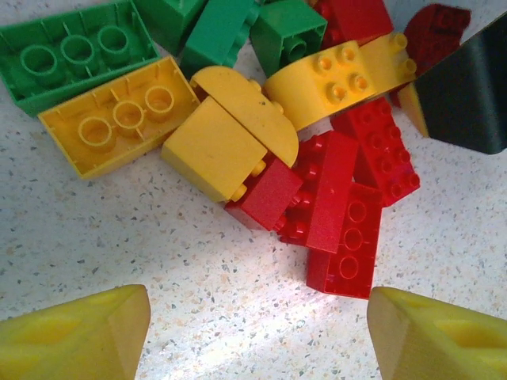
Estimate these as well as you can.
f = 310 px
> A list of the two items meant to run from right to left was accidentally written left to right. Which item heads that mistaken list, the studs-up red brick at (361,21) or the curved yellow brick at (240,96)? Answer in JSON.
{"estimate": "the curved yellow brick"}
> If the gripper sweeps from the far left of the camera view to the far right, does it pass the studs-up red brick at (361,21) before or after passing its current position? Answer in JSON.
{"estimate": "after"}
